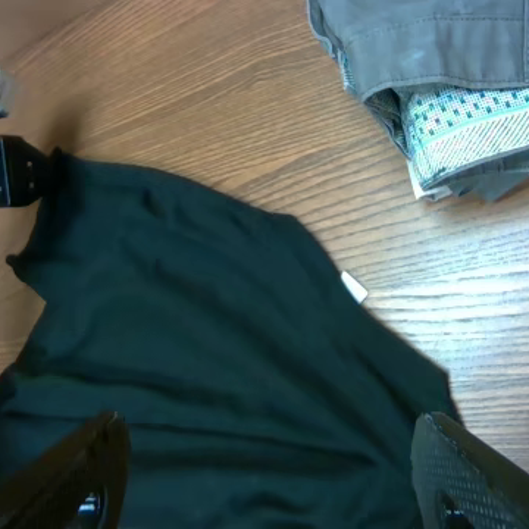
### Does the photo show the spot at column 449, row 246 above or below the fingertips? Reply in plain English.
In the photo, the spot at column 449, row 246 is above the fingertips.

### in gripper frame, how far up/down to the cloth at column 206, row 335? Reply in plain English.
The up/down offset of the cloth at column 206, row 335 from the tool axis, in the end effector's frame, is 0.163 meters down.

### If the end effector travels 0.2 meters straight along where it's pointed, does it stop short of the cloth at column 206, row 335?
Yep.

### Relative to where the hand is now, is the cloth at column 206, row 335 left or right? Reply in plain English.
To center on the cloth at column 206, row 335, the arm must translate left.

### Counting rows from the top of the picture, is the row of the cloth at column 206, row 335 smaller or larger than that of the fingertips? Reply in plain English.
The row number is smaller for the cloth at column 206, row 335.

